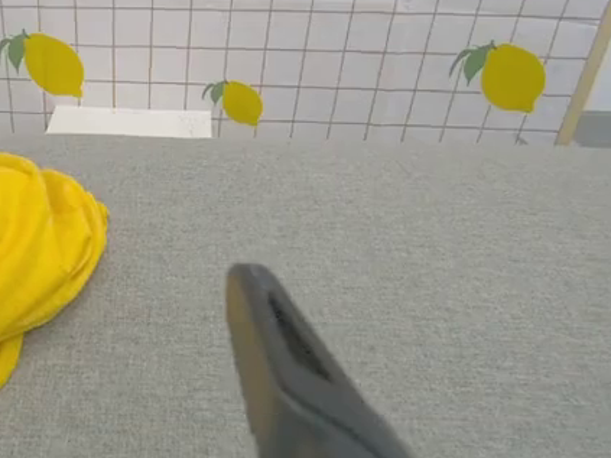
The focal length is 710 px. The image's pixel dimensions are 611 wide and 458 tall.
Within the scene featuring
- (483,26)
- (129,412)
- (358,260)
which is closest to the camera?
(129,412)

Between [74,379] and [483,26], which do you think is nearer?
[74,379]

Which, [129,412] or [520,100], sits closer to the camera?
[129,412]

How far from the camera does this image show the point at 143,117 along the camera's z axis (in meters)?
0.975

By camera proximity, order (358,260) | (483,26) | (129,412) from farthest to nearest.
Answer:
(483,26) → (358,260) → (129,412)

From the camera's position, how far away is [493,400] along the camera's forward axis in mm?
314

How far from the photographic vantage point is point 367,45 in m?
0.993

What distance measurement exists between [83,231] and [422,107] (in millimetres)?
800

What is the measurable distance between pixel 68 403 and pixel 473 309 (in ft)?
0.612

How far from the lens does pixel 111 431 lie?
0.266 m

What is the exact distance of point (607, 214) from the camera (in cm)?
44.9

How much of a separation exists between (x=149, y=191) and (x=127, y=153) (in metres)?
0.050

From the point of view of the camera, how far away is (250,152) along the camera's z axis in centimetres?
46.8

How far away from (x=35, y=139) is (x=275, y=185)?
0.170m

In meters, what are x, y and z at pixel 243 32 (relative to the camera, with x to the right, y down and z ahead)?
(-0.080, -0.257, 0.956)

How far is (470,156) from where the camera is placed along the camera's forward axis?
1.645 feet

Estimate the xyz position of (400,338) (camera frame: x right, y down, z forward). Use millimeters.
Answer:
(38, 47, 335)

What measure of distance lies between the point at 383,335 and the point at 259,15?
69.5cm

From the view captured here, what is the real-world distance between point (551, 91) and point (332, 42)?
289 millimetres

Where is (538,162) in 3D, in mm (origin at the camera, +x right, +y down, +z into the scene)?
(134, -41, 502)

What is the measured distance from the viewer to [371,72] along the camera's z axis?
101.6 centimetres

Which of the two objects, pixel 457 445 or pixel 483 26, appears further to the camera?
pixel 483 26

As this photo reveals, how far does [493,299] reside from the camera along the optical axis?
14.50 inches
